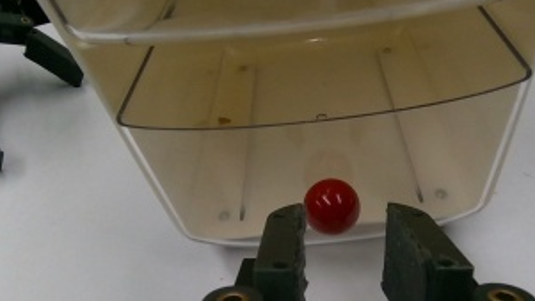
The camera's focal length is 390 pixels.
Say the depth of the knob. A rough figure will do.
Approx. 0.10 meters.
